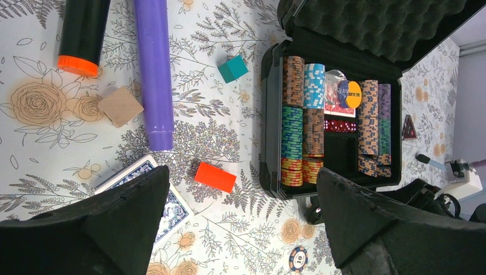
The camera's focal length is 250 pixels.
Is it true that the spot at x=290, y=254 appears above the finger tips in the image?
No.
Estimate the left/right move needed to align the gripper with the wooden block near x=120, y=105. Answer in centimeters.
11.9 centimeters left.
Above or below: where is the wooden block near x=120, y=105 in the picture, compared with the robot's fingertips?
Above.
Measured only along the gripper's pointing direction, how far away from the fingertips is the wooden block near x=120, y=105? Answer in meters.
~0.097 meters.
